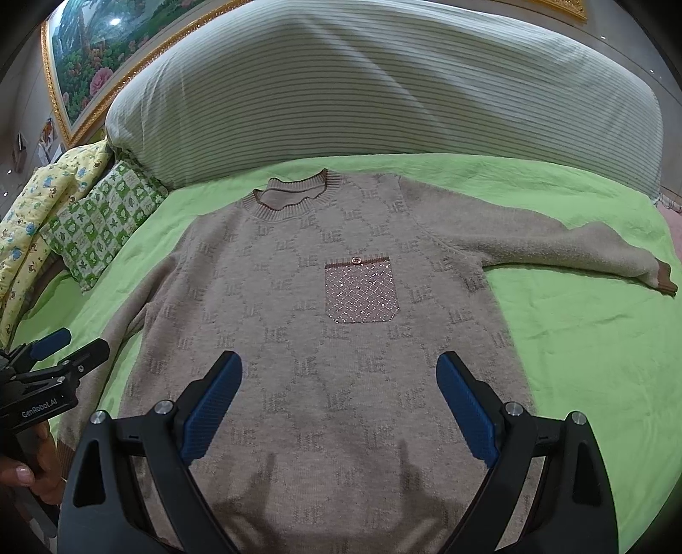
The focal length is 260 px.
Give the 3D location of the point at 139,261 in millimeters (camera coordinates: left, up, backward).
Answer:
(369, 40, -379)

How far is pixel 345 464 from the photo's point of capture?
0.542 ft

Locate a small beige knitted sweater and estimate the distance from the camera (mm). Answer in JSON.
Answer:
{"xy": [341, 341], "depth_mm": 245}

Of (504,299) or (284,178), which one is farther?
(284,178)

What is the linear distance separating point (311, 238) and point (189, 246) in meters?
0.198

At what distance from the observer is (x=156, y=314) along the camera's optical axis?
0.280 m

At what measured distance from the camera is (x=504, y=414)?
0.221ft

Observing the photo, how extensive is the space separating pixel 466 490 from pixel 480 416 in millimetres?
126

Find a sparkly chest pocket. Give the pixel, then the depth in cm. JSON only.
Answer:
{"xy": [361, 293], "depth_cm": 27.4}

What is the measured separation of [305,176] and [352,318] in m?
0.276

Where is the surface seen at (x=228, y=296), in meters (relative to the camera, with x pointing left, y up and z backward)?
(0.131, -0.016, -0.289)

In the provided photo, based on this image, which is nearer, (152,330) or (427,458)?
(427,458)

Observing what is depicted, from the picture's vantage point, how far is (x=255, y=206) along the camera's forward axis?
399mm

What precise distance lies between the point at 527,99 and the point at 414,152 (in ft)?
0.824

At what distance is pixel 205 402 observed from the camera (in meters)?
0.078

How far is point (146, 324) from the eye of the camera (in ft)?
0.880

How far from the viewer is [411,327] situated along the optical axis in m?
0.241

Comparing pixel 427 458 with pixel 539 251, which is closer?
pixel 427 458

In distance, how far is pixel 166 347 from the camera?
0.817ft
